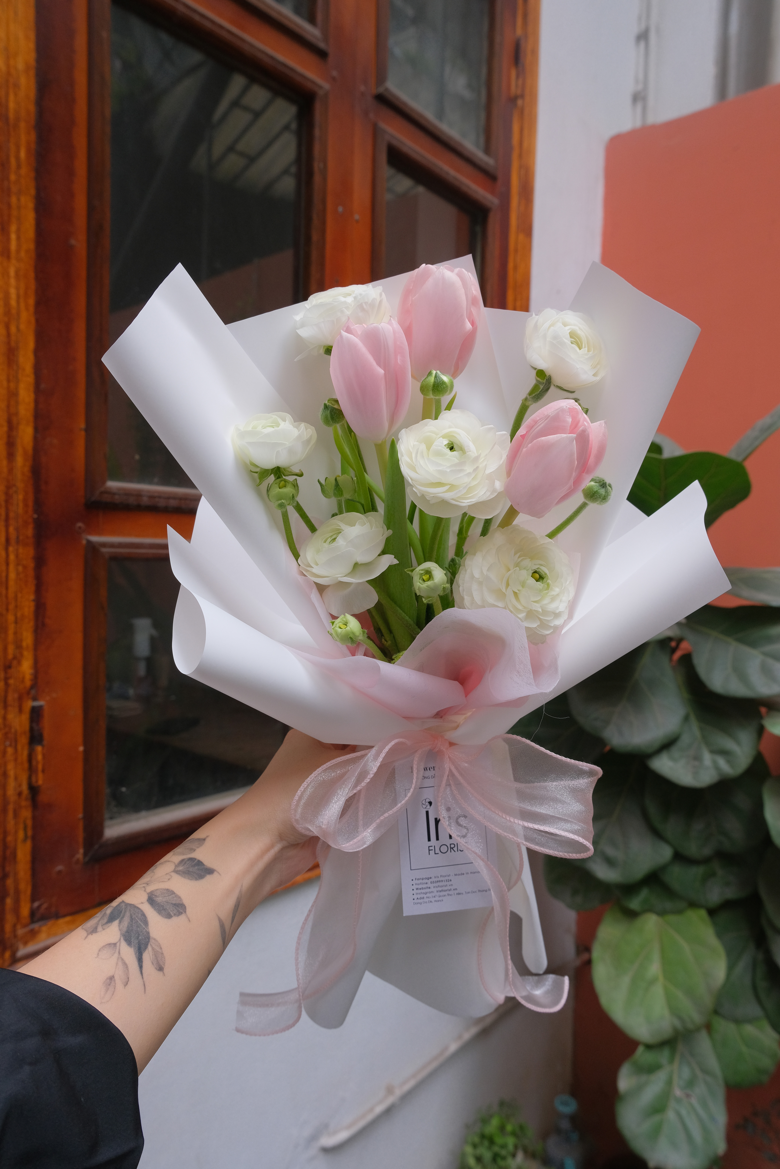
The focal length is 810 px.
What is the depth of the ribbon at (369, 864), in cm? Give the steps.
Edge pixels: (238, 1000), (565, 1000)
Physical span ≈ 18.8 cm
Span in pixels = 565 - 238 = 327 px
Distance = focal length * physical span / span in pixels = 810 * 18.8 / 327 = 46.6 cm
